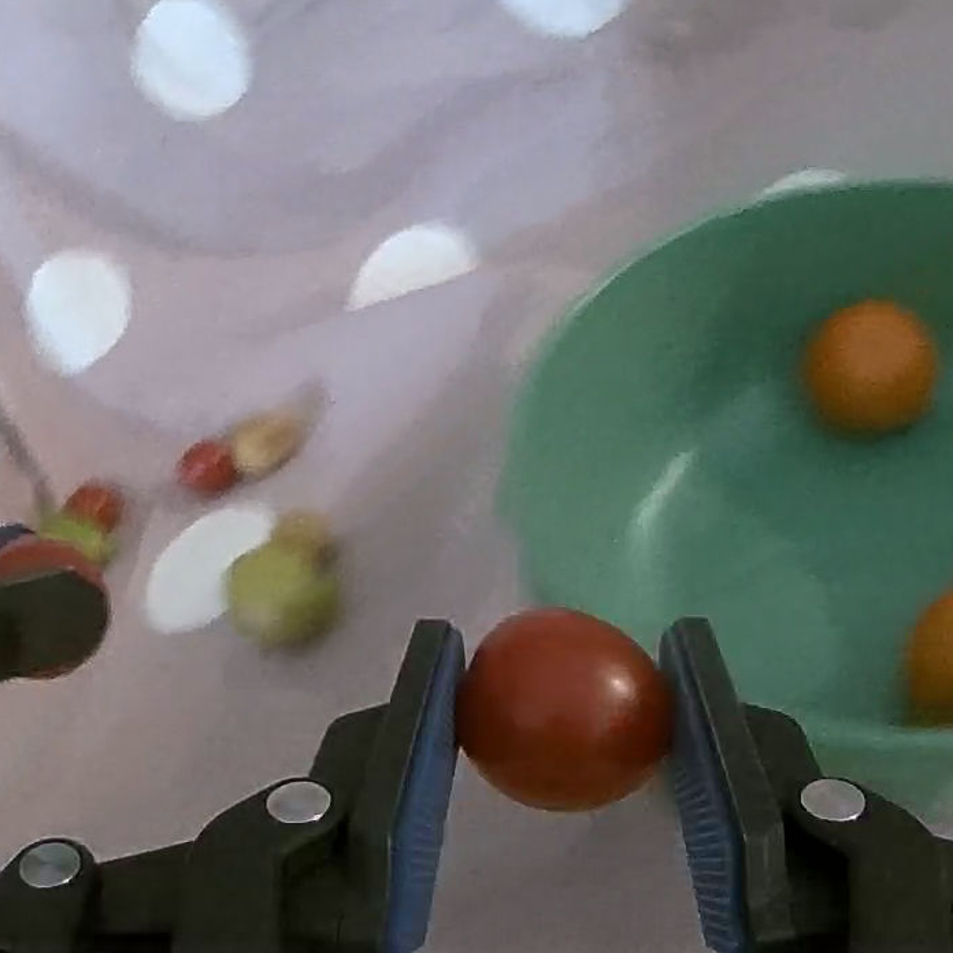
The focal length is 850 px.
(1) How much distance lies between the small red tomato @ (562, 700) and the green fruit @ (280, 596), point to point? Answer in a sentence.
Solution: The distance of the small red tomato @ (562, 700) from the green fruit @ (280, 596) is about 0.197 metres.
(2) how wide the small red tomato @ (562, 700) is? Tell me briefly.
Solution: The small red tomato @ (562, 700) is roughly 0.029 metres across.
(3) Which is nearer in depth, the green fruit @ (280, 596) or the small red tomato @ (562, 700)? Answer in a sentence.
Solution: Comparing how far the green fruit @ (280, 596) and the small red tomato @ (562, 700) are from the camera, the nearer is the small red tomato.
